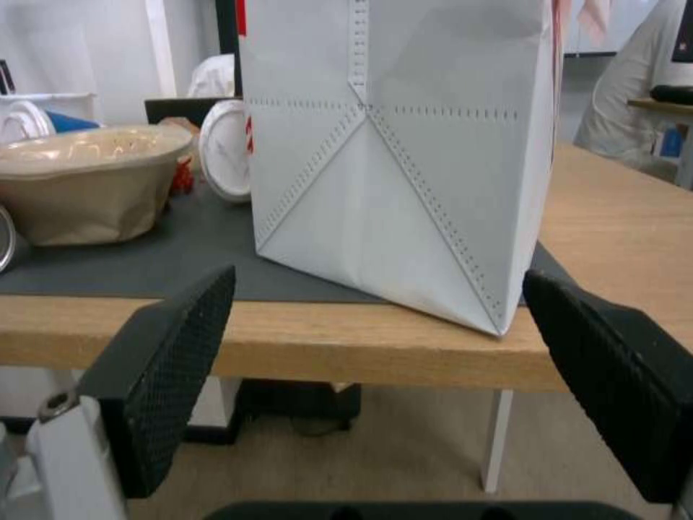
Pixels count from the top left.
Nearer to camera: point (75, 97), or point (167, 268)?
point (167, 268)
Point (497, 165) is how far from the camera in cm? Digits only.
17.0
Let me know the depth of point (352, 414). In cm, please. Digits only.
114.1
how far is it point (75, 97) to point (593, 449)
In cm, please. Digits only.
145.0
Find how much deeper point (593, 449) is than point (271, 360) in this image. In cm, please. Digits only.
87.4
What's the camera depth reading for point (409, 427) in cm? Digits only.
117.3
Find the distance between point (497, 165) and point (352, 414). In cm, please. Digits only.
105.5
